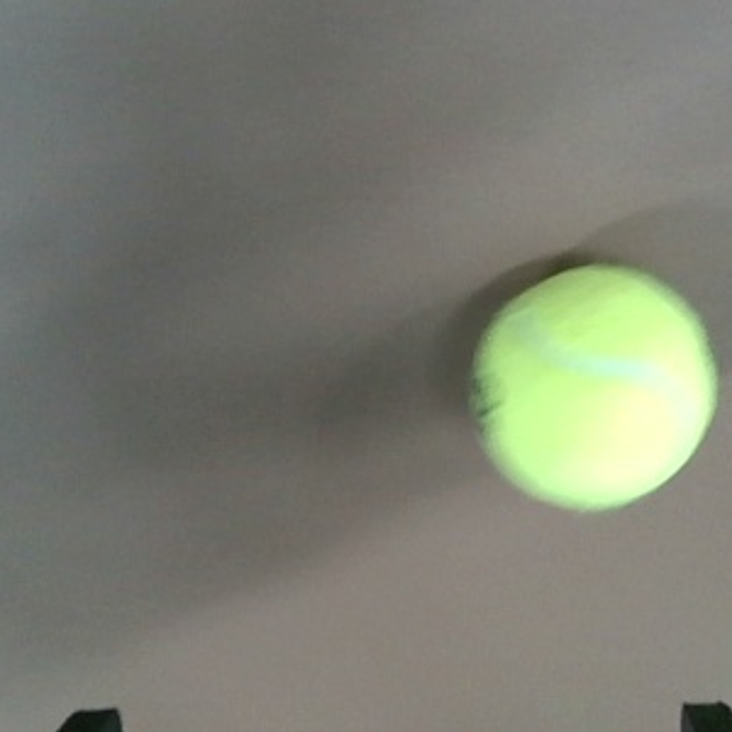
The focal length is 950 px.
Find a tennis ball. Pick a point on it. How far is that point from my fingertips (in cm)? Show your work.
Where the fingertips would meet: at (404, 723), depth ≈ 16.4 cm
Tennis ball: at (594, 369), depth ≈ 25.2 cm
Ahead = object depth - fingertip depth = 25.2 - 16.4 = 8.8 cm
Right of the fingertips ≈ 4.5 cm
Down from the fingertips ≈ -6.2 cm
Distance = sqrt(ahead^2 + right^2 + down^2) = sqrt(8.8^2 + 4.5^2 + (-6.2)^2) = 11.7 cm
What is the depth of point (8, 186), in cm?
26.1
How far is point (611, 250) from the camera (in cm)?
28.7
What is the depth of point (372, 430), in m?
0.319
